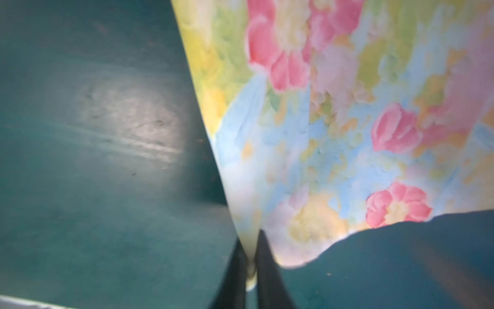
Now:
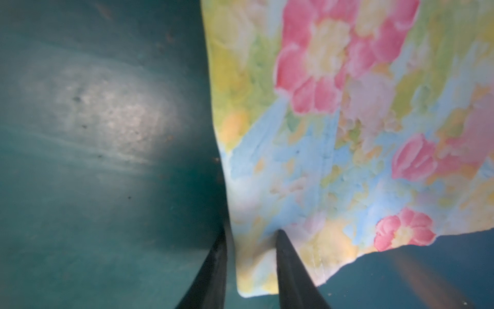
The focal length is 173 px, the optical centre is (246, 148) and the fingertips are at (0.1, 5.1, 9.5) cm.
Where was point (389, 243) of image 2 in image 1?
[383, 220]
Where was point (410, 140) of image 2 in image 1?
[386, 110]
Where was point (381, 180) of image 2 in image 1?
[362, 152]
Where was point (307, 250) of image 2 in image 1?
[294, 226]
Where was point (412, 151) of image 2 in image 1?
[391, 122]
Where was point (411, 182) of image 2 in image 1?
[396, 155]
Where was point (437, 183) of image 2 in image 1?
[425, 154]
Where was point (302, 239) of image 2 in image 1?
[288, 215]
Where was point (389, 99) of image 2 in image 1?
[353, 69]
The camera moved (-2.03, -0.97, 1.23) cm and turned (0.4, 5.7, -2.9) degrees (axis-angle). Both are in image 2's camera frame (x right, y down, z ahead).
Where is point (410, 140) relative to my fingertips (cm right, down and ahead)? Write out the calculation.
In image 1: (386, 110)
Lens distortion: small
With the camera's turn undone = (386, 110) rotated by (-0.4, -5.7, 2.9) degrees = (361, 120)
Disparity in x = 361 − 410 = -49 px
Pixels from centre = 361 − 246 = 115 px
Depth = (focal length × move right − pixels from centre × move ahead) ÷ disparity = (173 × (-2.03) − 115 × 1.23) ÷ (-49) = (-351.19 − 141.45) ÷ (-49) = -492.64 ÷ (-49) = 10.1 cm
Right of the camera = (x − centre x) × depth ÷ focal length = (410 − 246) × 10.1 ÷ 173 = 9.6 cm
Down from the camera = (y − centre y) × depth ÷ focal length = (140 − 148) × 10.1 ÷ 173 = -0.5 cm
From the fingertips = (right, down, depth) − fingertips = (9.6, -0.5, 10.1) − (0.1, 5.1, 9.5) = (9.5, -5.6, 0.6) cm
Would closing now pinch that exact spot? no
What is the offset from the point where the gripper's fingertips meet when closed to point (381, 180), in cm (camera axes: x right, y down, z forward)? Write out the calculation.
In image 1: (362, 152)
Lens distortion: small
With the camera's turn undone = (362, 152) rotated by (-0.4, -5.7, 2.9) degrees = (338, 158)
Disparity in x = 338 − 381 = -43 px
Pixels from centre = 338 − 246 = 92 px
Depth = (focal length × move right − pixels from centre × move ahead) ÷ disparity = (173 × (-2.03) − 92 × 1.23) ÷ (-43) = (-351.19 − 113.16) ÷ (-43) = -464.35 ÷ (-43) = 10.8 cm
Right of the camera = (x − centre x) × depth ÷ focal length = (381 − 246) × 10.8 ÷ 173 = 8.4 cm
Down from the camera = (y − centre y) × depth ÷ focal length = (180 − 148) × 10.8 ÷ 173 = 2.0 cm
From the fingertips = (right, down, depth) − fingertips = (8.4, 2.0, 10.8) − (0.1, 5.1, 9.5) = (8.3, -3.1, 1.3) cm
Would closing now pinch that exact spot? no
